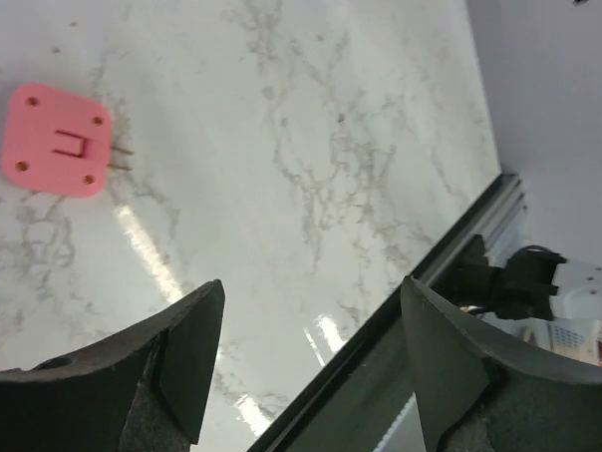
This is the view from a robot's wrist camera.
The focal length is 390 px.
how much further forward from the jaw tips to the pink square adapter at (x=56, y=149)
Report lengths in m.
0.119m from the fingertips.

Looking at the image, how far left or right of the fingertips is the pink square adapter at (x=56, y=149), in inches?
Looks like 6.4in left.

